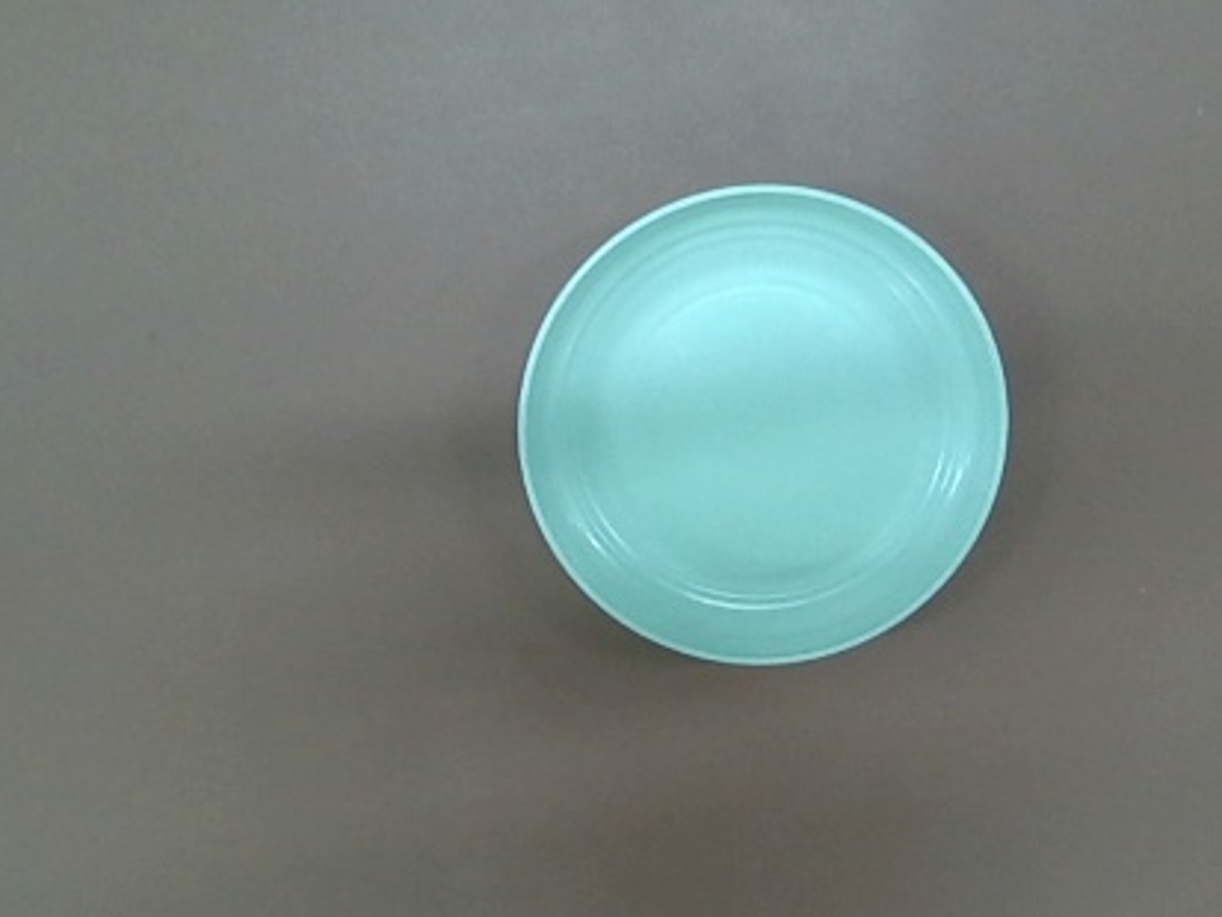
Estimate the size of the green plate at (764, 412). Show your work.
Real size ≈ 19.6 cm
Edge pixels: (522, 425), (1007, 425)
Size in the image = 1007 − 522 = 485 px
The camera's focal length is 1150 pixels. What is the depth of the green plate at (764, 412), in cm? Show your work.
Depth = focal length × real size ÷ size in the image = 1150 × 19.6 ÷ 485 = 46.5 cm
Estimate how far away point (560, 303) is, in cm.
44.3
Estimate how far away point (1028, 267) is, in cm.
47.3
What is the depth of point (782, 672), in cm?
52.1
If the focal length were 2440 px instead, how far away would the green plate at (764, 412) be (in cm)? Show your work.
Depth = focal length × real size ÷ size in the image = 2440 × 19.6 ÷ 485 = 98.6 cm
